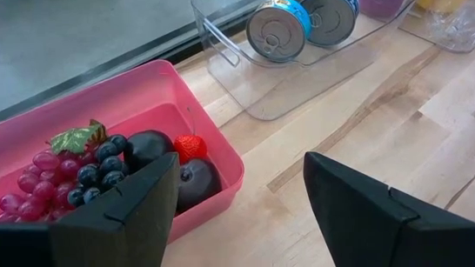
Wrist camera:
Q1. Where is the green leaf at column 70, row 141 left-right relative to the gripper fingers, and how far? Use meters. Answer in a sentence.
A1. With respect to the gripper tips, the lateral displacement of the green leaf at column 70, row 141 is 0.161 metres to the left.

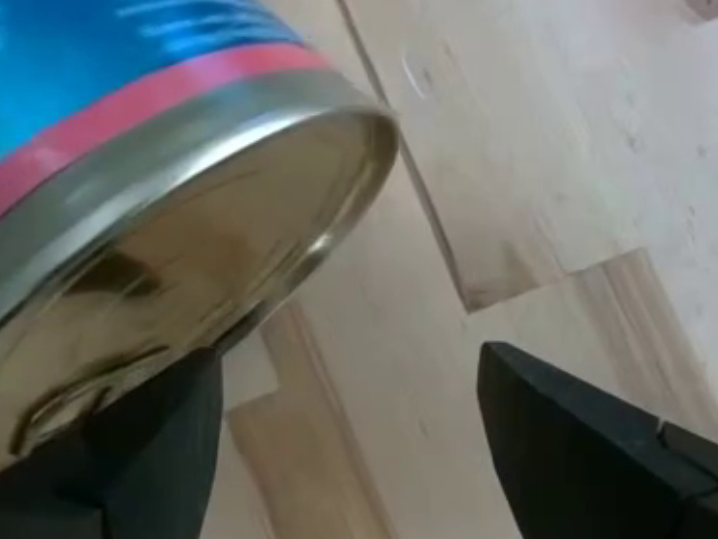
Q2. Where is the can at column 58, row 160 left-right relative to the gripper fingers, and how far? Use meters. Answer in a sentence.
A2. With respect to the gripper tips, the lateral displacement of the can is 0.033 metres to the left.

